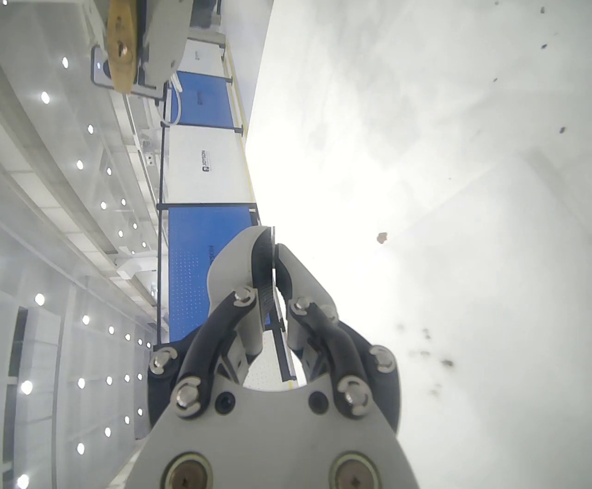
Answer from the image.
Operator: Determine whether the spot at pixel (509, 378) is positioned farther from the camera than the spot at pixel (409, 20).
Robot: no
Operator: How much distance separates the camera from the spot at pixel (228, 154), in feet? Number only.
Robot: 10.3
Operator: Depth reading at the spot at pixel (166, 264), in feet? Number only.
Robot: 7.3
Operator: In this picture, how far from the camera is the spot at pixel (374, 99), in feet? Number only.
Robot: 0.7
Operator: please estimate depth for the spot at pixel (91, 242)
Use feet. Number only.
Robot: 13.7
